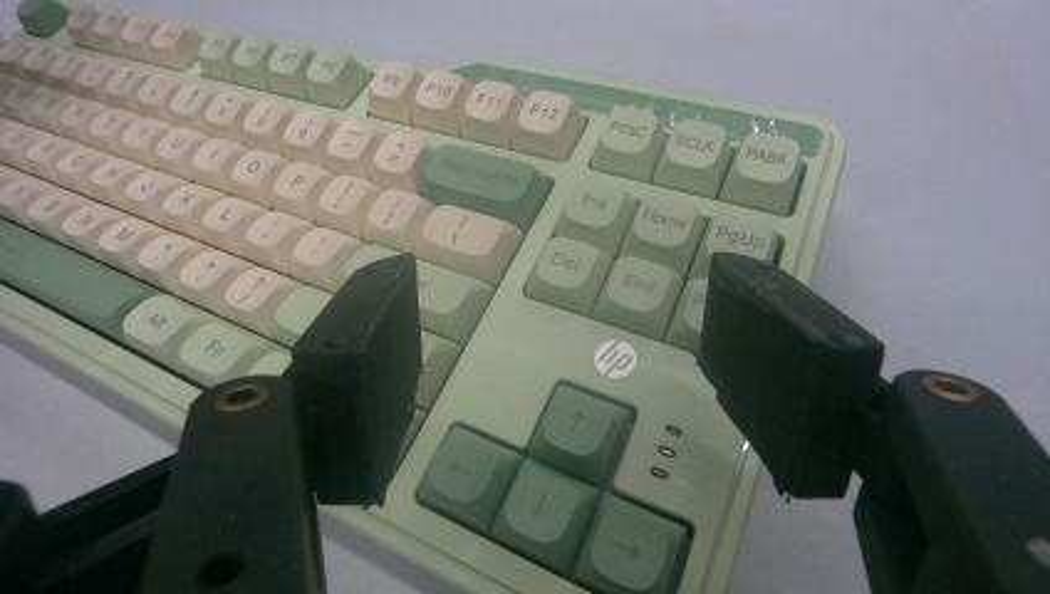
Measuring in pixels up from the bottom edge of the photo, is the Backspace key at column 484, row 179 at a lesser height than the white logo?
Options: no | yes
no

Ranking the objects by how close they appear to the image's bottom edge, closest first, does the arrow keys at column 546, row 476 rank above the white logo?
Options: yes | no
yes

